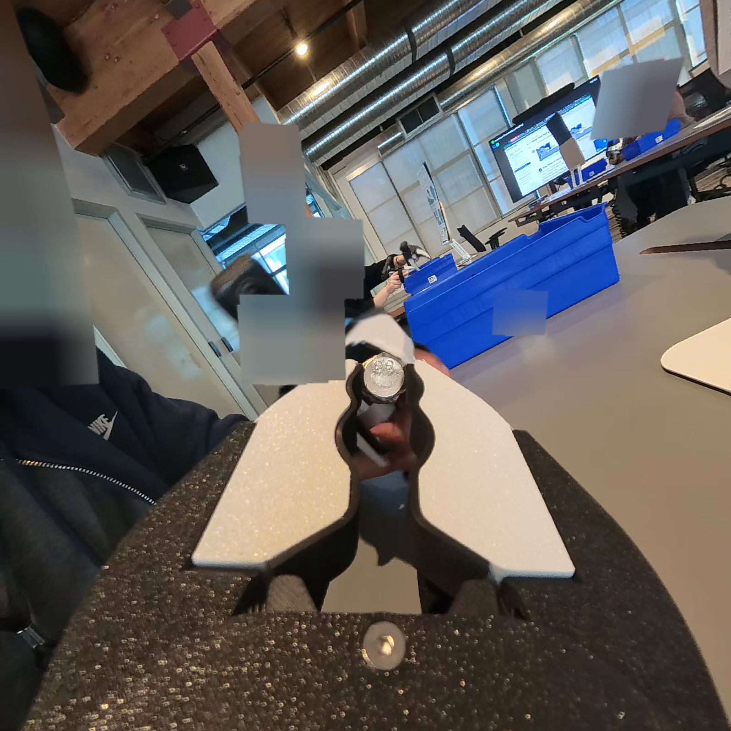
Which has more distance from the camera: the surface at column 578, row 269 or the surface at column 76, row 159? Use a full sentence. Comparing the surface at column 76, row 159 with the surface at column 578, row 269, the object at greater depth is the surface at column 76, row 159.
Straight-line distance, the surface at column 157, row 176 to the surface at column 76, row 159? Use a full sentence. Measured in 3D, the distance from the surface at column 157, row 176 to the surface at column 76, row 159 is 3 feet.
need distance the surface at column 713, row 213 to the surface at column 429, row 257
Use a full sentence. Between the surface at column 713, row 213 and the surface at column 429, row 257, the distance is 7 feet.
Quick one: depth of the surface at column 429, row 257? Use a full sentence. The camera sees the surface at column 429, row 257 at a depth of 8 feet.
Is the separation between the surface at column 508, row 599 and the camera under 0.4 feet? Yep.
How far away does the surface at column 214, row 117 sit from the point where this was shot? Use a full sentence. From the look of it, the surface at column 214, row 117 is 13 feet from the camera.
